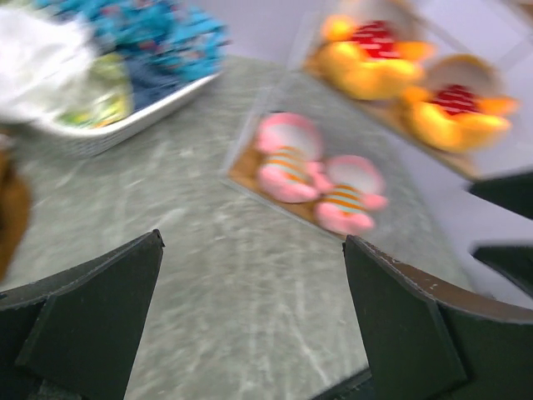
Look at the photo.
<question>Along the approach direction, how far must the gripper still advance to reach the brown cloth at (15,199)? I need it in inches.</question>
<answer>6.0 inches.</answer>
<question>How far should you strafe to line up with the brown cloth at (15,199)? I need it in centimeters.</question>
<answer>Left 28.3 centimeters.</answer>
